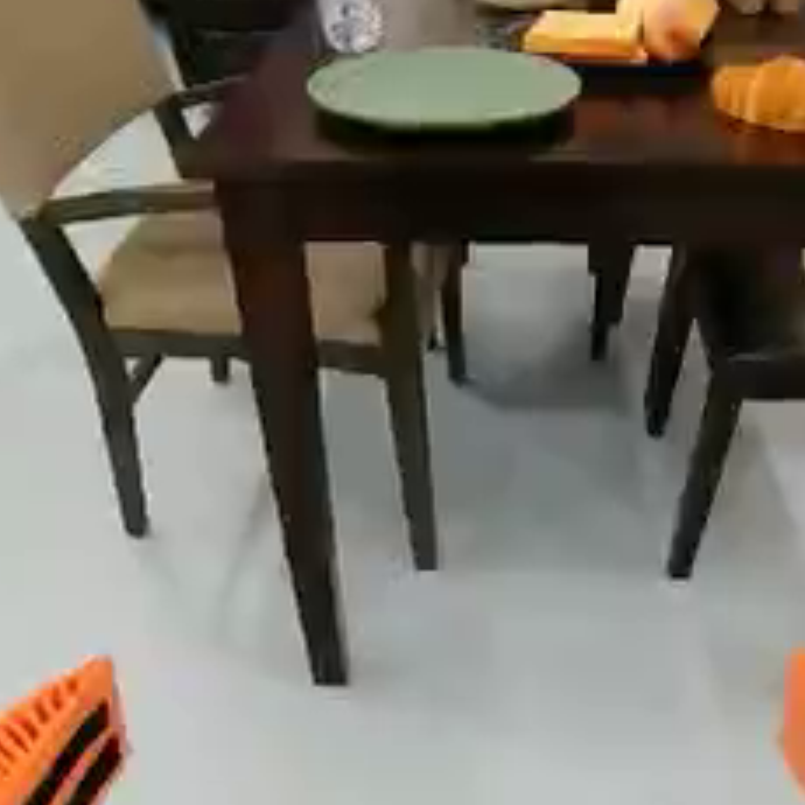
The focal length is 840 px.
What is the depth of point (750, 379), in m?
1.01
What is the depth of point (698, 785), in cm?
98.4
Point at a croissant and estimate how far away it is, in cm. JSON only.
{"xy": [782, 92], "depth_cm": 68.5}
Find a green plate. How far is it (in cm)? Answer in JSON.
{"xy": [414, 85], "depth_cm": 78.3}
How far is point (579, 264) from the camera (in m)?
2.00
